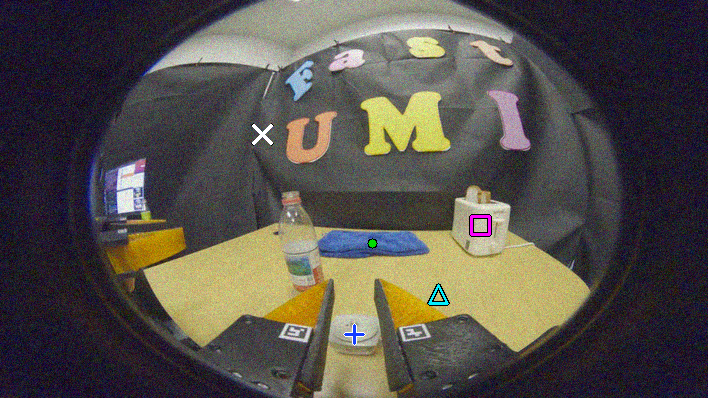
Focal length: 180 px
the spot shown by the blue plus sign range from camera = 16.0cm.
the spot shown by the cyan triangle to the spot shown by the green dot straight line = 29.9cm.
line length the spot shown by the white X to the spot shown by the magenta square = 111.6cm.
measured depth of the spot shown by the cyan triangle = 30.6cm.
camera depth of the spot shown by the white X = 85.0cm.
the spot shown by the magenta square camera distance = 41.8cm.
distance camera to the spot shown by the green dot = 57.4cm.
